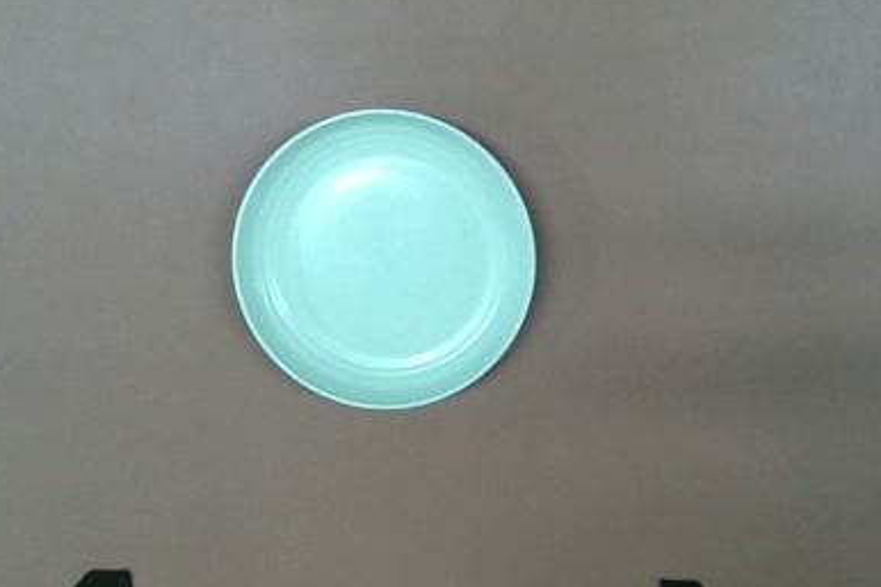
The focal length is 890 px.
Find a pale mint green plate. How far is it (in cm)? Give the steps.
Position in the image: (382, 238)
Edge pixels: (233, 259), (535, 259)
Span in pixels = 535 - 233 = 302 px
Physical span ≈ 19.9 cm
Depth = focal length × physical span / span in pixels = 890 × 19.9 / 302 = 58.6 cm
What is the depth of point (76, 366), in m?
0.623
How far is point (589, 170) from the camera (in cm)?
59.4
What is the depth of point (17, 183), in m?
0.601
